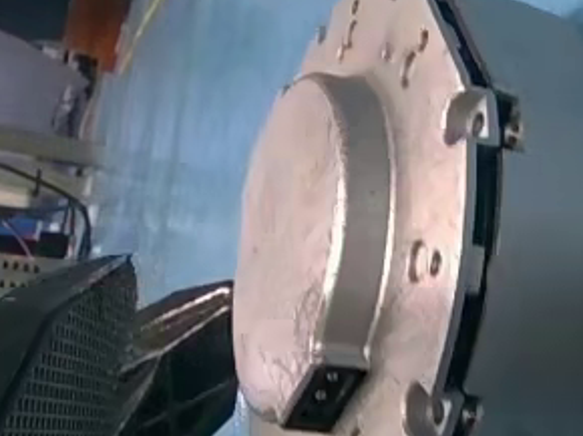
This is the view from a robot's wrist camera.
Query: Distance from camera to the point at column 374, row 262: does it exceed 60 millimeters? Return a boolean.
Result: true
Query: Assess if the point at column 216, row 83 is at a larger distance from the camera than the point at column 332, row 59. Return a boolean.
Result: true
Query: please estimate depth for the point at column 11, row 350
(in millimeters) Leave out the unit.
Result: 74
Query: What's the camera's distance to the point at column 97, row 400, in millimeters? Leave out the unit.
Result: 92
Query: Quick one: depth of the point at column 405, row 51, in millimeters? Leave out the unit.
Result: 108
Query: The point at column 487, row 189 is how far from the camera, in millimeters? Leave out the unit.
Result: 92
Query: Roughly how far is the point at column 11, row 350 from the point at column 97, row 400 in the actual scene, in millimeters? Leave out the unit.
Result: 21
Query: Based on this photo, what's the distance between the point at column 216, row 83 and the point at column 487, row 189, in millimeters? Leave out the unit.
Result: 364
